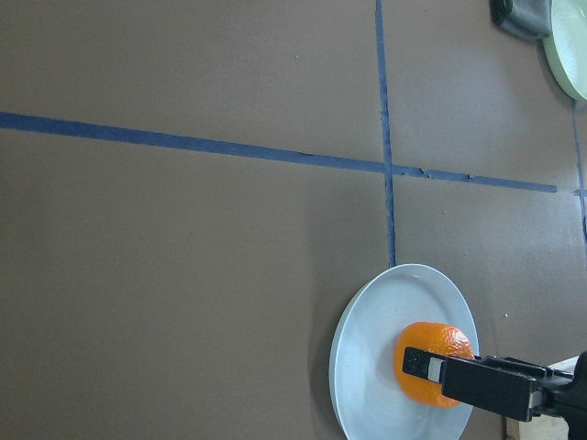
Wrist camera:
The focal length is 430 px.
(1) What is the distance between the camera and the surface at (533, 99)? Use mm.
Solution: 591 mm
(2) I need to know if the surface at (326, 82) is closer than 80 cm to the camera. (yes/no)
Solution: yes
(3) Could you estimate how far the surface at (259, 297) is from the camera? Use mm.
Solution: 337 mm
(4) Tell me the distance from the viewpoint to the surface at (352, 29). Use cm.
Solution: 42.0 cm
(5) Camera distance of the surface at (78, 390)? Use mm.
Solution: 265 mm
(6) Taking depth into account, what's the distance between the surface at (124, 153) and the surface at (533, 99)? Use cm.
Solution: 55.2 cm
